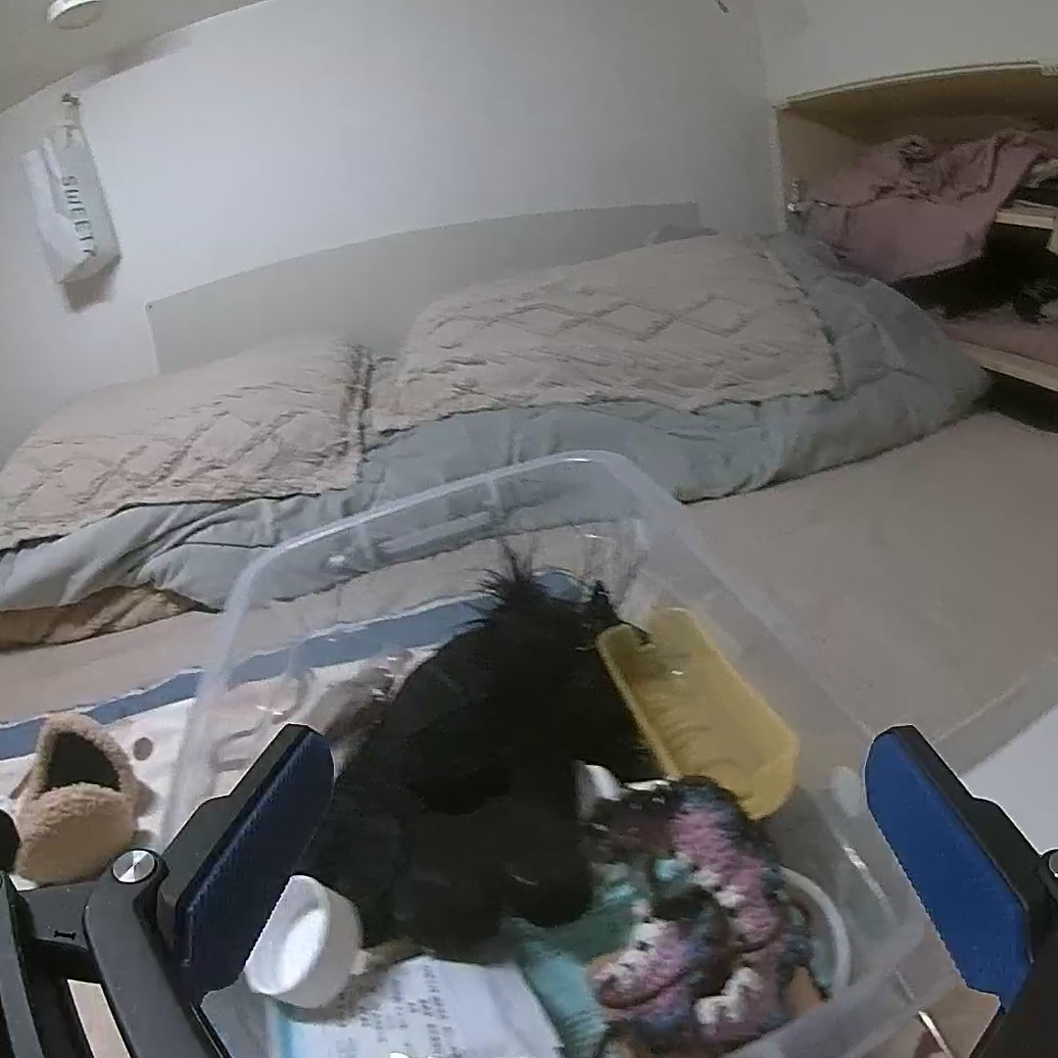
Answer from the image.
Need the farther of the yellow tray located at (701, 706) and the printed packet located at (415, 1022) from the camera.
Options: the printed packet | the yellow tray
the yellow tray

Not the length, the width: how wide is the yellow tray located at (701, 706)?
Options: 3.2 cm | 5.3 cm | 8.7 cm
5.3 cm

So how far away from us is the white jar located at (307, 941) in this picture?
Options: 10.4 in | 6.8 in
6.8 in

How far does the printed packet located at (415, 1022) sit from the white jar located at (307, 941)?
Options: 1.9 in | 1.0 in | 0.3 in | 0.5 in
1.9 in

